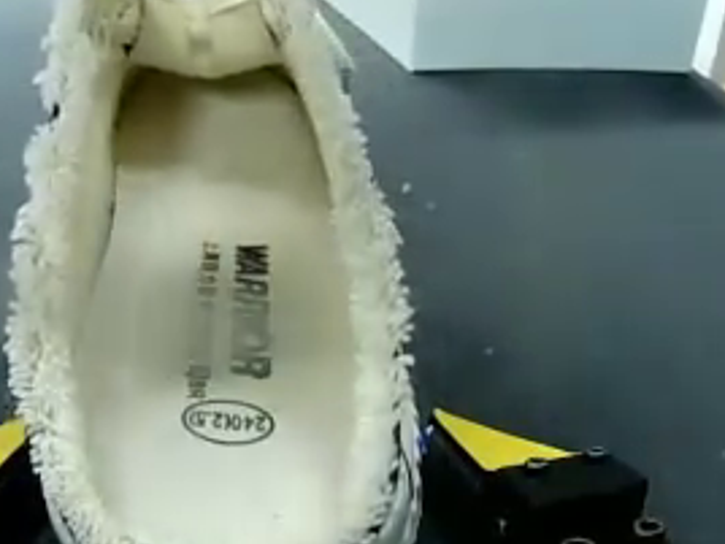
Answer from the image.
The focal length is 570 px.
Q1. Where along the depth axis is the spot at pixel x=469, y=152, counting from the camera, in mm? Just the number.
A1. 264

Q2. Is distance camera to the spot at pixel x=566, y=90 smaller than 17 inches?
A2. Yes.

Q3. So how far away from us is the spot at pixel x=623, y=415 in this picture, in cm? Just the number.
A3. 15.7

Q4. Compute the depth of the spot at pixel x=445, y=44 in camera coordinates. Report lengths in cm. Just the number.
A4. 33.0

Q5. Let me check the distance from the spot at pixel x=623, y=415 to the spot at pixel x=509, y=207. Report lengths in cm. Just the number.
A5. 10.4

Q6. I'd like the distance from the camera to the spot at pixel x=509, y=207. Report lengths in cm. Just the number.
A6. 23.2

